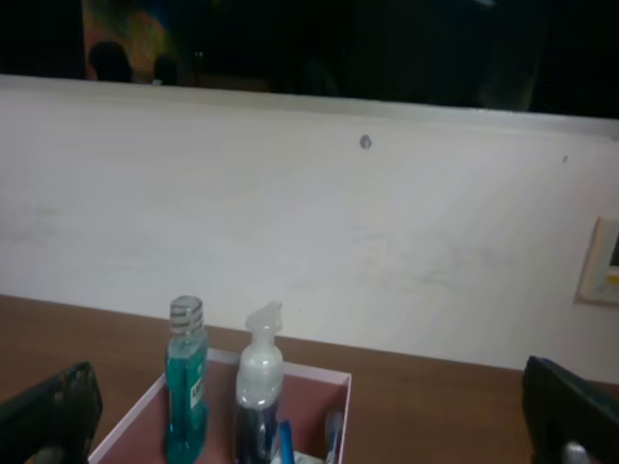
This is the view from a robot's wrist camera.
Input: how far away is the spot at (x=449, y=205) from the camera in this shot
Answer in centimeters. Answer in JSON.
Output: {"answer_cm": 62}
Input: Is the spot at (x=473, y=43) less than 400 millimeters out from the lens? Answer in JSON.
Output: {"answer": false}
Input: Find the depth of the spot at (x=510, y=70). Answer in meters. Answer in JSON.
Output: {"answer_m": 0.59}
